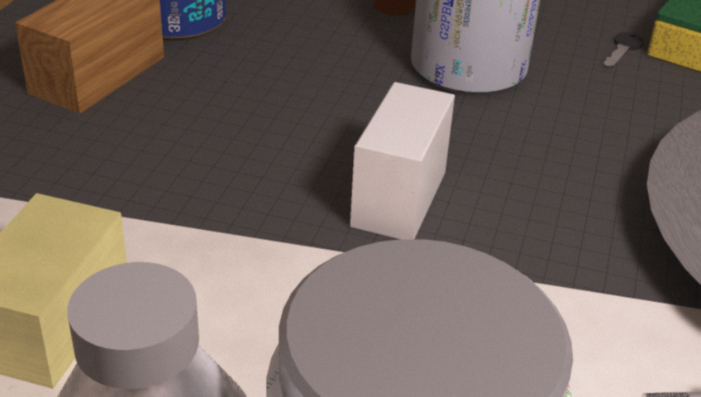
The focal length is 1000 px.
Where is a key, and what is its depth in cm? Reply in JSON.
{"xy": [622, 47], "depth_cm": 66.6}
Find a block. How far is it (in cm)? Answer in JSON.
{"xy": [88, 48], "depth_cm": 56.6}
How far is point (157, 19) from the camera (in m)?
0.62
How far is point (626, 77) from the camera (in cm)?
64.0
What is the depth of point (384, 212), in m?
0.49
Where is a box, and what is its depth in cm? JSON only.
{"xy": [401, 160], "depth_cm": 47.2}
